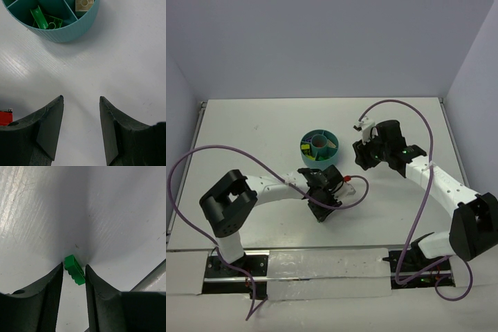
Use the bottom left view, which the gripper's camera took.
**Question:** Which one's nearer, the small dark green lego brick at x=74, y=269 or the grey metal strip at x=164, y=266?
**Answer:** the small dark green lego brick

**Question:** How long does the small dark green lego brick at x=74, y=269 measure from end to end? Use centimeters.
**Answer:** roughly 3.5cm

